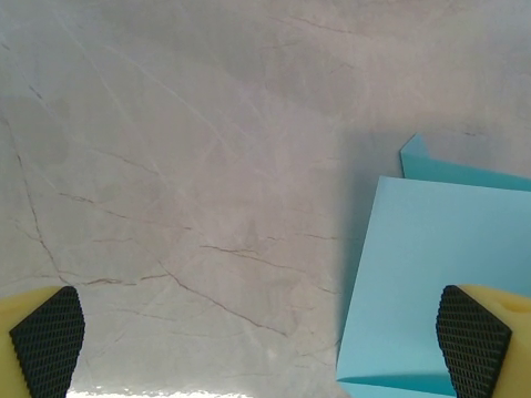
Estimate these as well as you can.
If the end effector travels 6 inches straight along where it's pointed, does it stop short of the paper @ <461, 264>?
no
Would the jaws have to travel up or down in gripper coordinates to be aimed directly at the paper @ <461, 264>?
down
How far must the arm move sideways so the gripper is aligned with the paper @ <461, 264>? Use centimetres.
right 9.4 centimetres
